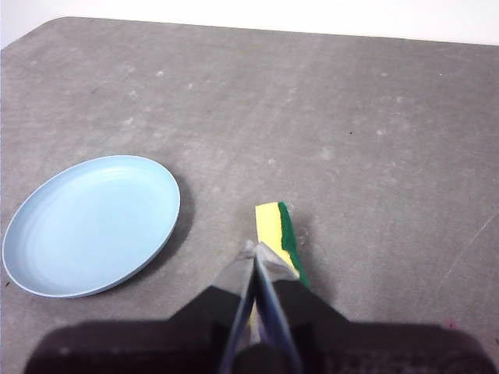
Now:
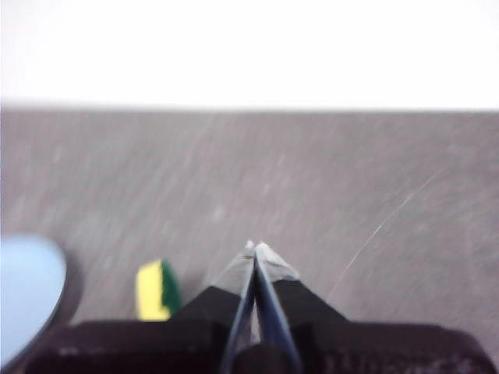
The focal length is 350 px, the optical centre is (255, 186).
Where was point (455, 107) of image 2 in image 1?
out of view
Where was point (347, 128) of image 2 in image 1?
[484, 62]
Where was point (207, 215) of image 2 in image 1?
[315, 153]
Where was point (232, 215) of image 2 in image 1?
[342, 155]
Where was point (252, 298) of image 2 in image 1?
on the gripper
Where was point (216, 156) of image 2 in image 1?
[323, 86]
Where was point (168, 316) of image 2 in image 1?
[288, 258]
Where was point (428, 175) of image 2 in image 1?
out of view
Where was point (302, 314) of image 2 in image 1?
on the gripper
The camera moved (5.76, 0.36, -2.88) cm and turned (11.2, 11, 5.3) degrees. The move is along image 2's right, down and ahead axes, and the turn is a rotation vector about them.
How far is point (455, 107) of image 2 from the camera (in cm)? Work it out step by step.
In image 1: out of view, so can't triangulate
Estimated depth ~ 71.3 cm
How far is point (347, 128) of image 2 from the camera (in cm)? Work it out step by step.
In image 1: (484, 62)
Lens distortion: small
Without the rotation = (484, 62) rotated by (-11.2, -11, -5.3) degrees = (382, 128)
Shift in x = 382 - 347 = 35 px
Pixels from centre = 382 - 255 = 127 px
Depth = (focal length * move right - pixels from centre * move ahead) / shift = (350 * 5.76 - 127 * (-2.88)) / 35 = (2016 - (-365.76)) / 35 = 2381.76 / 35 = 68.1 cm
